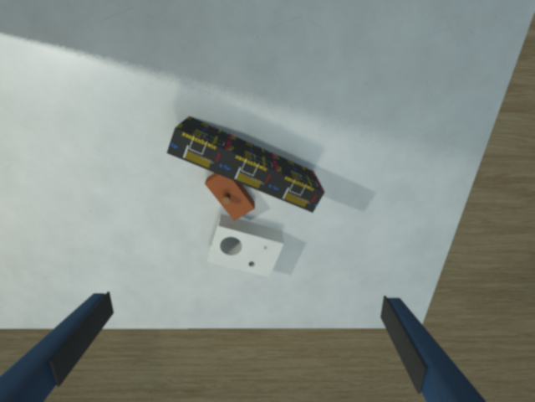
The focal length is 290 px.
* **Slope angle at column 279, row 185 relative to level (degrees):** 0°
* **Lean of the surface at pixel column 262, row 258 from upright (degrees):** 90°
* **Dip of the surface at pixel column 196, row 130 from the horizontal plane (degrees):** 90°
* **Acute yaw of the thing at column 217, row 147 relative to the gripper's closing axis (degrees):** 25°
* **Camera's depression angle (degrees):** 65°
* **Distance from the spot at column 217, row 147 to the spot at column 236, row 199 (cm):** 10.6 centimeters
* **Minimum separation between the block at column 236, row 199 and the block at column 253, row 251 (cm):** 0.7 centimeters
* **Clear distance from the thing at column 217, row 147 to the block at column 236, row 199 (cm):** 1.0 centimeters
